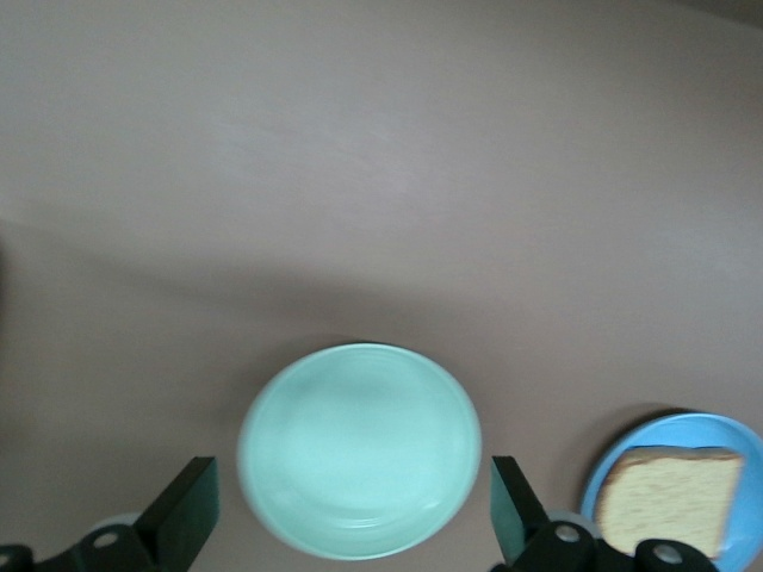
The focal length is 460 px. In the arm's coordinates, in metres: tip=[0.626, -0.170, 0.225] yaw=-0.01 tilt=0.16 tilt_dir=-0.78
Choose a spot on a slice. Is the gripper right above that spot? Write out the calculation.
Slice: pixel (671, 493)
Spot straight below the gripper: (340, 310)
Gap right in the picture: about 0.304 m
Gap up in the picture: about -0.188 m
Picture right, in the arm's axes = (cos(yaw), sin(yaw)) = (cos(-0.01), sin(-0.01)) = (1.000, -0.010)
Picture up, in the arm's axes = (-sin(yaw), cos(yaw)) = (0.010, 1.000)
Move = gap right * picture right + gap up * picture up = 0.304 * (1.000, -0.010) + (-0.188) * (0.010, 1.000) = (0.302, -0.191) m
New position = tip + move = (0.626, -0.170) + (0.302, -0.191) = (0.928, -0.361) m
Length of the move = sqrt(0.302^2 + (-0.191)^2) = 0.357 m
Lined up (within 0.02 m)? 0.357 >= 0.02, so no
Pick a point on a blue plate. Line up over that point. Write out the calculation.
Blue plate: pixel (687, 429)
Spot straight below the gripper: (340, 310)
Gap right in the picture: about 0.329 m
Gap up in the picture: about -0.134 m
Picture right, in the arm's axes = (cos(yaw), sin(yaw)) = (cos(-0.01), sin(-0.01)) = (1.000, -0.010)
Picture up, in the arm's axes = (-sin(yaw), cos(yaw)) = (0.010, 1.000)
Move = gap right * picture right + gap up * picture up = 0.329 * (1.000, -0.010) + (-0.134) * (0.010, 1.000) = (0.328, -0.137) m
New position = tip + move = (0.626, -0.170) + (0.328, -0.137) = (0.954, -0.307) m
Length of the move = sqrt(0.328^2 + (-0.137)^2) = 0.355 m
Lined up to begin with (within 0.02 m)? 0.355 >= 0.02, so no
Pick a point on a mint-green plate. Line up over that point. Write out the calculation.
Mint-green plate: pixel (359, 443)
Spot straight below the gripper: (340, 310)
Gap right in the picture: about 0.011 m
Gap up in the picture: about -0.121 m
Picture right, in the arm's axes = (cos(yaw), sin(yaw)) = (cos(-0.01), sin(-0.01)) = (1.000, -0.010)
Picture up, in the arm's axes = (-sin(yaw), cos(yaw)) = (0.010, 1.000)
Move = gap right * picture right + gap up * picture up = 0.011 * (1.000, -0.010) + (-0.121) * (0.010, 1.000) = (0.010, -0.121) m
New position = tip + move = (0.626, -0.170) + (0.010, -0.121) = (0.636, -0.291) m
Length of the move = sqrt(0.010^2 + (-0.121)^2) = 0.121 m
Lined up to begin with (within 0.02 m)? 0.121 >= 0.02, so no
